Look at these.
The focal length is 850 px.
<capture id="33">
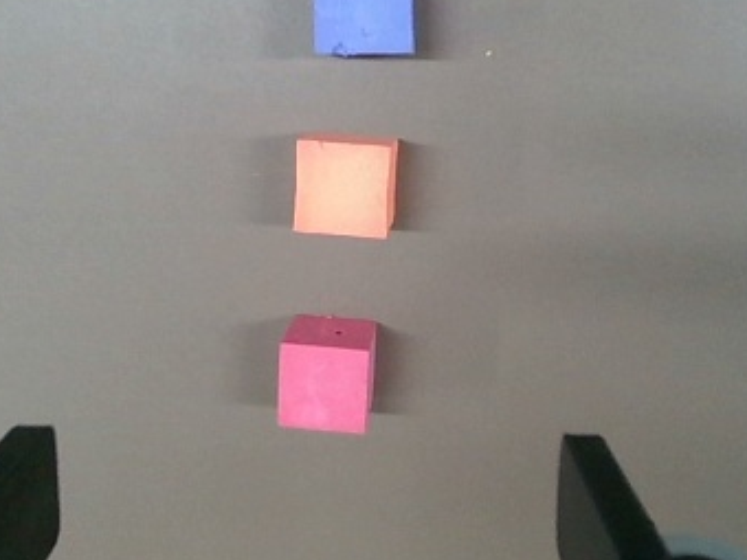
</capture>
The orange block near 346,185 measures 6.7 centimeters across.
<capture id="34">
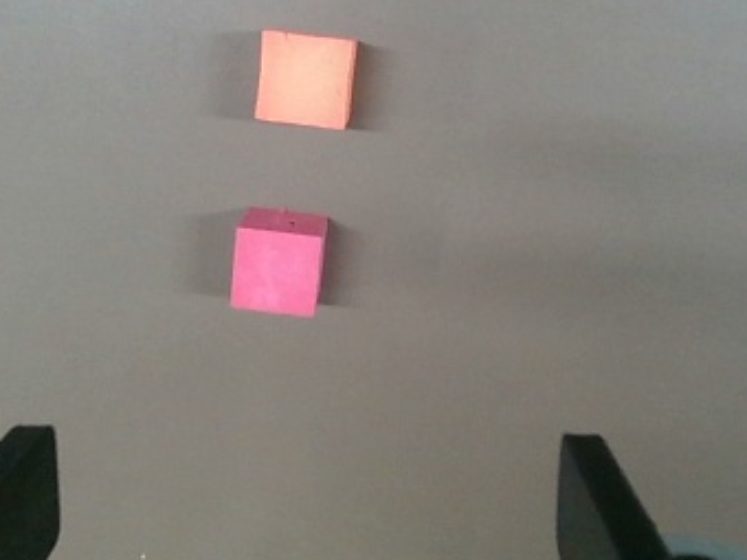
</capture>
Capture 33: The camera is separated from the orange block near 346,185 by 55.2 centimeters.
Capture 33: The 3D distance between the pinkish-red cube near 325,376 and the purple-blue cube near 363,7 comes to 24.2 centimeters.
